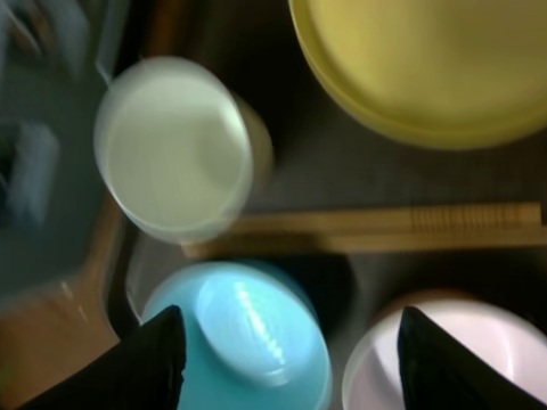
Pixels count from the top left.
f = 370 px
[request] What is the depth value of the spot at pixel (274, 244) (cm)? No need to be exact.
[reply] 25 centimeters
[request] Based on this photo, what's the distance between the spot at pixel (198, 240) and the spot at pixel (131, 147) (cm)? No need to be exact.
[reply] 10 centimeters
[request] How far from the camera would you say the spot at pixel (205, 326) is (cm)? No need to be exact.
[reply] 28 centimeters
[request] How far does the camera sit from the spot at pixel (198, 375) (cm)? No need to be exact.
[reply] 27 centimeters
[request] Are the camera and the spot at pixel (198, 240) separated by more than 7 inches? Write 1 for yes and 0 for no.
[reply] 1
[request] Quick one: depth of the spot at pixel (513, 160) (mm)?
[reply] 211 millimeters
